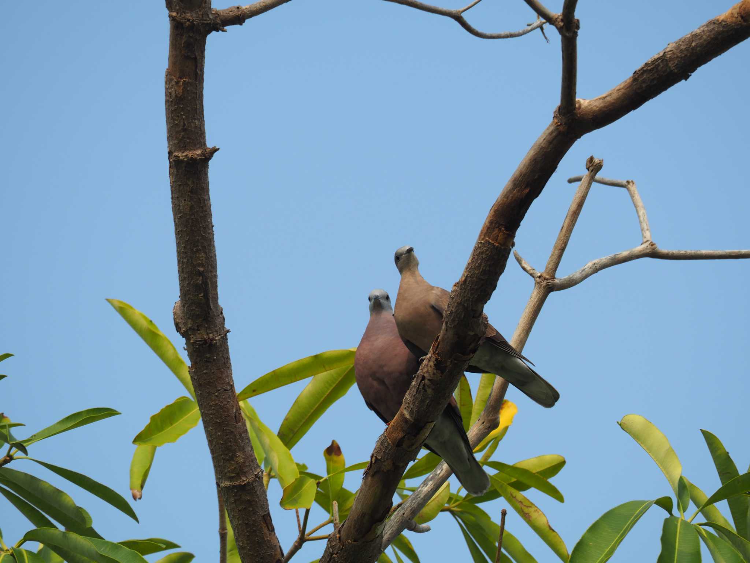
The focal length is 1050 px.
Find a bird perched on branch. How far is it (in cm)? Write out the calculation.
Pixel: (394, 382)
Opposite edges: (367, 298), (480, 493)
Apparent size = sqrt((480 - 367)^2 + (493 - 298)^2) = 225 px
Real size: about 20.9 cm
Depth = focal length * real size / apparent size = 1050 * 20.9 / 225 = 97.5 cm
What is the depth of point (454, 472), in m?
0.930
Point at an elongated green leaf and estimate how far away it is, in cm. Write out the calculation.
Pixel: (91, 487)
Opposite edges: (28, 457), (137, 517)
Apparent size = sqrt((137 - 28)^2 + (517 - 457)^2) = 124 px
Real size: about 10.5 cm
Depth = focal length * real size / apparent size = 1050 * 10.5 / 124 = 88.9 cm
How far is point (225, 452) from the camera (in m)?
0.799
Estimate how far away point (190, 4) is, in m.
0.718
